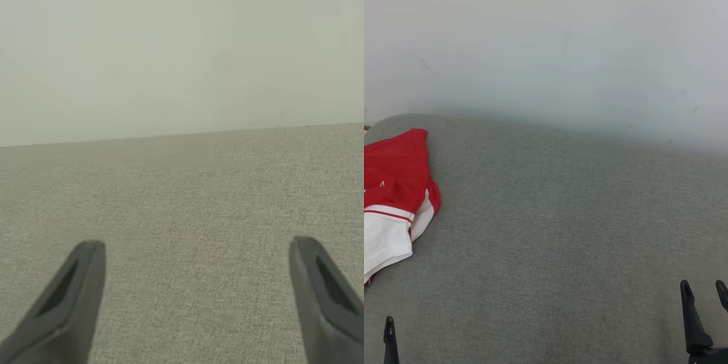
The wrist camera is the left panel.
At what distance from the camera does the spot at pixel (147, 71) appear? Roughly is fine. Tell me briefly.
The depth is 23 inches.
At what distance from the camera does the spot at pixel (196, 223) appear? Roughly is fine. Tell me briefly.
I'd say 11 inches.
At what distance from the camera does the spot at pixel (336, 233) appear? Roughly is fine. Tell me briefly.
The spot at pixel (336, 233) sits about 10 inches away.
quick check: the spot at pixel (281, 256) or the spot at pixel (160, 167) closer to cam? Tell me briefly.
The spot at pixel (281, 256), by the look of it.
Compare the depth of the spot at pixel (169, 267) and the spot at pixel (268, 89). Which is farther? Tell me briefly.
Probably the spot at pixel (268, 89).
